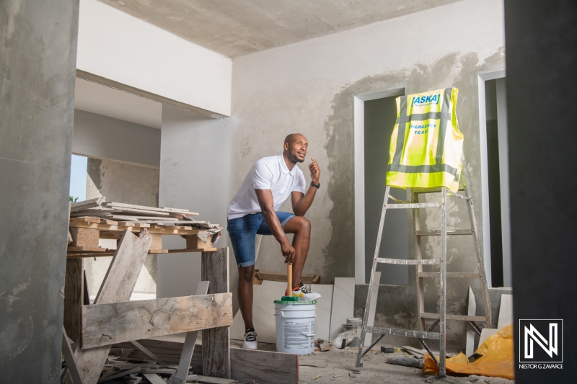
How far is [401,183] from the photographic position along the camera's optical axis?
3.54 metres

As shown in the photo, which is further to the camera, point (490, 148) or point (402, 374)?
point (490, 148)

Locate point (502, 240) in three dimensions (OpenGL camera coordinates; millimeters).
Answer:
(2190, -495, -4996)

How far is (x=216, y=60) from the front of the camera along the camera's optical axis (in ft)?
19.1

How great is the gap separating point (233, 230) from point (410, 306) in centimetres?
170

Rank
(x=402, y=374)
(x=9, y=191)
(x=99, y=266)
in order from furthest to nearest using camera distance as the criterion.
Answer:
(x=99, y=266) > (x=402, y=374) > (x=9, y=191)

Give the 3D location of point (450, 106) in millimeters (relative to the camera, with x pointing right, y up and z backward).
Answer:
(1169, 614, -3521)

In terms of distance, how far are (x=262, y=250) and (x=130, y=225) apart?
3.02 metres

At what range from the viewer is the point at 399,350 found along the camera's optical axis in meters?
4.05

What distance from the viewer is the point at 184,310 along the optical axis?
8.39ft

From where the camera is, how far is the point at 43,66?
1.82 metres

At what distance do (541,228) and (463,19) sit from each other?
166 inches

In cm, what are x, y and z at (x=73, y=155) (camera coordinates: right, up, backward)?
(-385, 66, -873)

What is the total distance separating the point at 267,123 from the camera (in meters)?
5.55

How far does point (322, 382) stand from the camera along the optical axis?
286cm

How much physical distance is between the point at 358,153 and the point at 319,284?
1.37 m

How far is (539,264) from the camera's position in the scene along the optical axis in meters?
0.71

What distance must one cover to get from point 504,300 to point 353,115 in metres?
2.24

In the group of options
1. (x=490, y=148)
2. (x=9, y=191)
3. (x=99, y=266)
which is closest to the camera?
(x=9, y=191)

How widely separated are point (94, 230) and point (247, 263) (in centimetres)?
190

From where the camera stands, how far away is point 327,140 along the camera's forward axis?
5070 mm

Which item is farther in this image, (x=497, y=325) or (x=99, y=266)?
(x=99, y=266)
